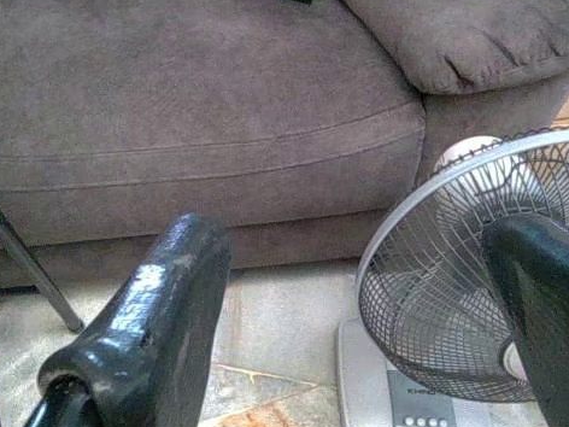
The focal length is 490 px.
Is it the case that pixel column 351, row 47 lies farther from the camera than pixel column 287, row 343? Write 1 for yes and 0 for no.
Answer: 0
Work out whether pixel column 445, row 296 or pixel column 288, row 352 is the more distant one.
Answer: pixel column 288, row 352
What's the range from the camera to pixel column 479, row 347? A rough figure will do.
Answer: ~0.52 m
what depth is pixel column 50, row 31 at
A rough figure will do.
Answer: ~0.64 m
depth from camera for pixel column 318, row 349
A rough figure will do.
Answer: ~0.85 m
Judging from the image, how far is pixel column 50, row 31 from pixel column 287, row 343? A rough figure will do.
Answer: ~0.60 m
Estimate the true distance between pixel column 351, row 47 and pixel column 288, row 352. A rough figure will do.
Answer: ~0.51 m
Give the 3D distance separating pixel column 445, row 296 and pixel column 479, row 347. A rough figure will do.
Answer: ~0.06 m
